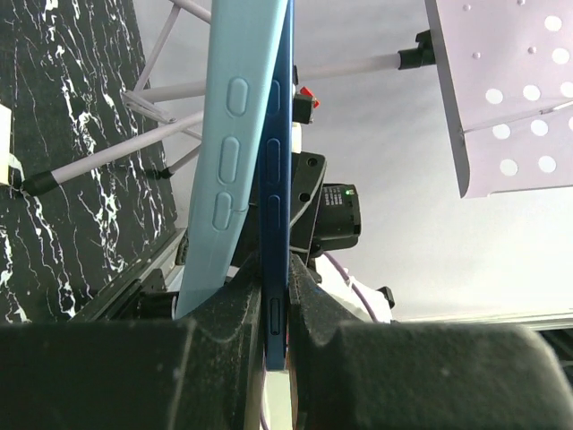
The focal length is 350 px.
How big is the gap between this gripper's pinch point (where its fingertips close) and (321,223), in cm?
21.1

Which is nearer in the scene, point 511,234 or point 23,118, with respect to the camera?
point 23,118

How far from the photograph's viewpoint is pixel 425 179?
28.52 inches

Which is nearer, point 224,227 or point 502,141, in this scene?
point 224,227

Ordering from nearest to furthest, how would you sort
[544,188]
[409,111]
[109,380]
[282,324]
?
[109,380] < [282,324] < [544,188] < [409,111]

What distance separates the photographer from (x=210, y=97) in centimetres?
7.2

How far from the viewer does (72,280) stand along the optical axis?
0.38m

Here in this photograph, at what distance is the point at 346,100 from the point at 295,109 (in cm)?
42.4

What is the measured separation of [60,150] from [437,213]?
0.69m

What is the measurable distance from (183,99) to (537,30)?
0.57 m

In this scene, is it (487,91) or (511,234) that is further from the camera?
(511,234)

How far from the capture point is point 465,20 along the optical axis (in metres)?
0.41

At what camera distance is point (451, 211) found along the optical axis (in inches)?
29.49

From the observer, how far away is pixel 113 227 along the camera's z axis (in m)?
0.48

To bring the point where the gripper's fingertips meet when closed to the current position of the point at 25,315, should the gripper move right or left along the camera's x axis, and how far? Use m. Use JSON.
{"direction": "left", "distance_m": 0.229}

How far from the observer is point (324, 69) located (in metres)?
0.46

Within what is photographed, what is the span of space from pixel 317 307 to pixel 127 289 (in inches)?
18.77

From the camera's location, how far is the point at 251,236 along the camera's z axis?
0.27m

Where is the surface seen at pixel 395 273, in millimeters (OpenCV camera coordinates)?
(265, 128, 805)

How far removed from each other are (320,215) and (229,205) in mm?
275

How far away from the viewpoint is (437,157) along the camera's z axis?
2.321 feet

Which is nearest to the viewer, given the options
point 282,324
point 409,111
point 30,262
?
point 282,324

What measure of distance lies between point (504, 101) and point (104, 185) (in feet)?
1.66

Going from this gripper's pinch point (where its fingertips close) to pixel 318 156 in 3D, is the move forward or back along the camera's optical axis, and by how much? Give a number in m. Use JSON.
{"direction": "forward", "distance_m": 0.128}

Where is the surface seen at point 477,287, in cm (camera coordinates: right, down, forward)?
(46.1, 16.1, 81.0)

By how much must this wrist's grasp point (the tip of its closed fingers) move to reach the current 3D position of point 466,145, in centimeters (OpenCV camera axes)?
(20.5, -9.7, 22.8)

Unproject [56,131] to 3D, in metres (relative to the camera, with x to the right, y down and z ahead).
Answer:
(-0.247, -0.096, 0.384)
